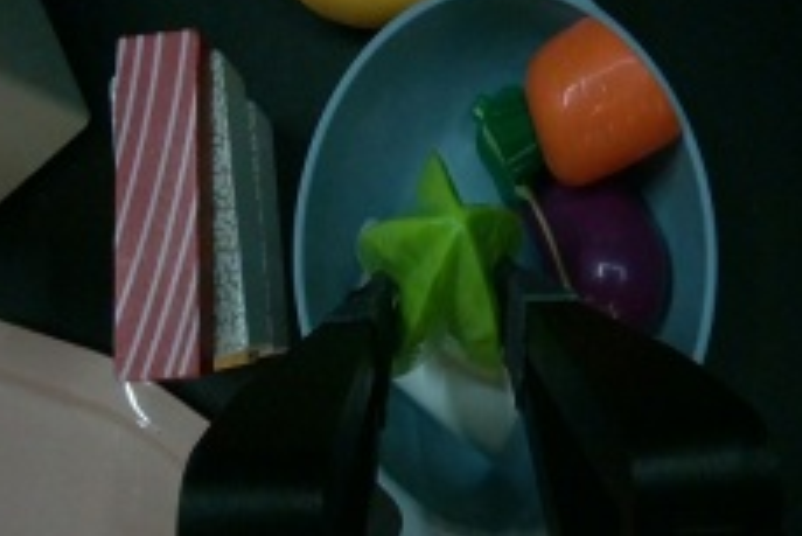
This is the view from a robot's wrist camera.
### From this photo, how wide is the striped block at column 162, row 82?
2.8 cm

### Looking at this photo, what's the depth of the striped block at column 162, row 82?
17.2 cm

